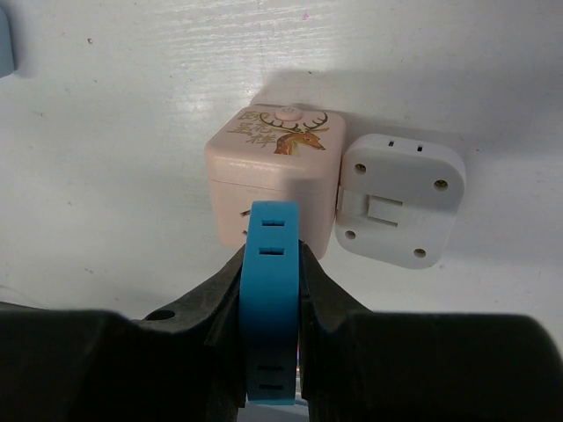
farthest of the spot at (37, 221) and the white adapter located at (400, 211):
The spot at (37, 221).
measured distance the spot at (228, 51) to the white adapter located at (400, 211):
11.8cm.
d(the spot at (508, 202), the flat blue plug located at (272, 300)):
15.6cm.
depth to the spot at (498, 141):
16.7cm.
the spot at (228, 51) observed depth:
17.5cm.
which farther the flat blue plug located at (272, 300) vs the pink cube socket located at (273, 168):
The pink cube socket.
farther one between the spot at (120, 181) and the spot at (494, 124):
The spot at (120, 181).
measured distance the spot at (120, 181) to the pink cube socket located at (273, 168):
15.9cm.
